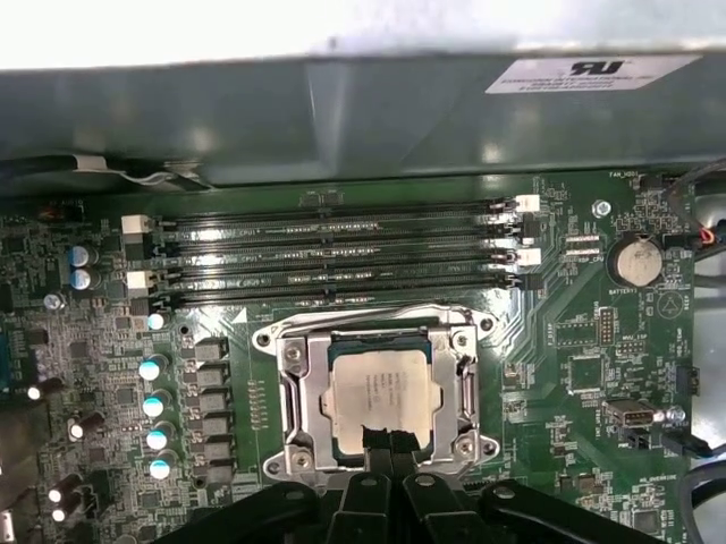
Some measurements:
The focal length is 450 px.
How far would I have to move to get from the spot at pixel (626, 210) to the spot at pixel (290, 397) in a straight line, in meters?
About 0.166 meters.
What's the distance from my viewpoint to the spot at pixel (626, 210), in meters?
About 0.195 meters.
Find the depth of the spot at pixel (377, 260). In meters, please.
About 0.187 meters.
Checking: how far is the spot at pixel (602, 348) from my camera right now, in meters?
About 0.200 meters.
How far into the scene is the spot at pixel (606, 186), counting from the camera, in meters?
About 0.193 meters.
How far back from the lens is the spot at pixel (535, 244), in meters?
About 0.192 meters.
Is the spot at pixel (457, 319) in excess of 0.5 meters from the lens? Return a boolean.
False
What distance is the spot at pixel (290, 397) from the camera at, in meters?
About 0.187 meters.
